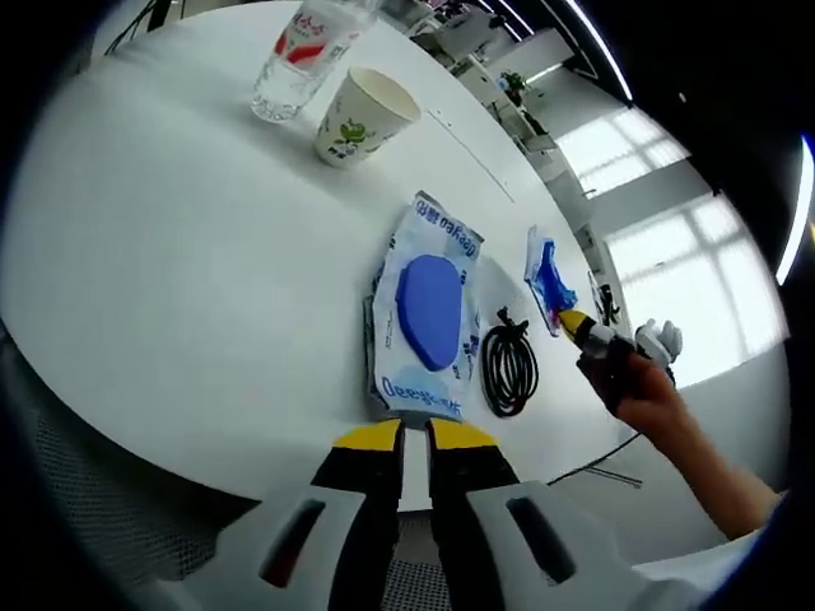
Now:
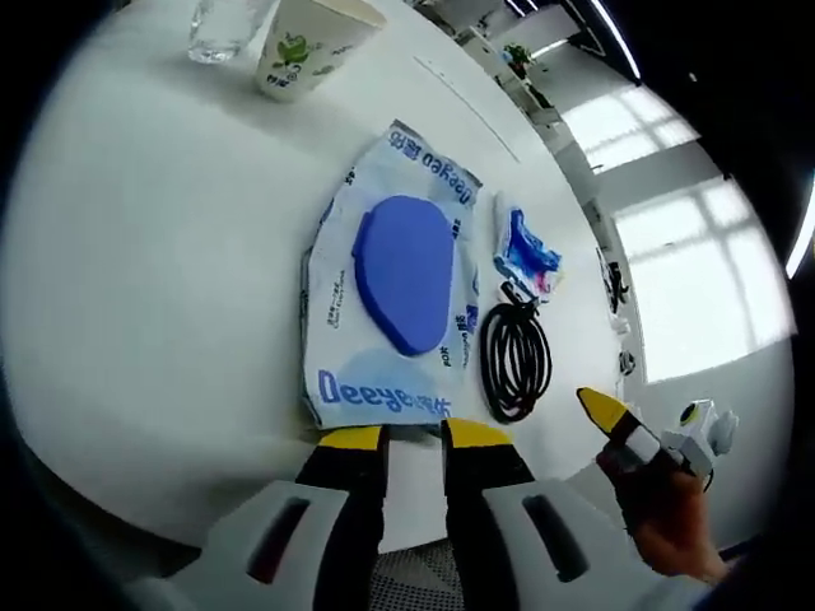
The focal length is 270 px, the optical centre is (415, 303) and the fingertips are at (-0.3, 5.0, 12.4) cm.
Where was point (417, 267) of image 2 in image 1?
[437, 308]
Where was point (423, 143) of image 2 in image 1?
[440, 209]
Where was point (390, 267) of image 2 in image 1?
[420, 309]
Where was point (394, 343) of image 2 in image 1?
[424, 362]
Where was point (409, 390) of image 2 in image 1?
[434, 393]
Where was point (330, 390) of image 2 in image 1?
[389, 389]
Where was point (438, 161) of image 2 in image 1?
[451, 223]
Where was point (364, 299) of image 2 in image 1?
[405, 332]
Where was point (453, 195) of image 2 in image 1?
[462, 250]
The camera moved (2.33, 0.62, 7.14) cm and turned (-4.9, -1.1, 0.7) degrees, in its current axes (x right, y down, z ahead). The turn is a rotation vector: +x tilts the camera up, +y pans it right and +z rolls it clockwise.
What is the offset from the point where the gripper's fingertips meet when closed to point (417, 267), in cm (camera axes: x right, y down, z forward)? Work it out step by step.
Match in image 1: (437, 308)
Lens distortion: small
Corrected for the turn = (437, 308) rotated by (4.9, 1.1, -0.7) degrees = (442, 285)
Shift in x = 442 − 417 = 25 px
Pixels from centre = 442 − 415 = 27 px
Depth = (focal length × move right − pixels from centre × move ahead) / shift = (270 × 2.33 − 27 × 7.14) / 25 = (629.1 − 192.78) / 25 = 436.32 / 25 = 17.5 cm
Right of the camera = (x − centre x) × depth / focal length = (417 − 415) × 17.5 / 270 = 0.1 cm
Down from the camera = (y − centre y) × depth / focal length = (267 − 303) × 17.5 / 270 = -2.3 cm
Offset = (right, down, depth) − fingertips = (0.1, -2.3, 17.5) − (-0.3, 5.0, 12.4) = (0.4, -7.3, 5.1) cm
Between the fingers? no
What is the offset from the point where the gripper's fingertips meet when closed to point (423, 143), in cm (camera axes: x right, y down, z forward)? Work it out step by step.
Match in image 1: (440, 209)
Lens distortion: too large to triangulate
Estimated depth ≈ 19.2 cm
Right of the camera ≈ 0.6 cm
Down from the camera ≈ -13.0 cm
Offset = (right, down, depth) − fingertips = (0.6, -13.0, 19.2) − (-0.3, 5.0, 12.4) = (0.9, -18.0, 6.8) cm
Between the fingers? no
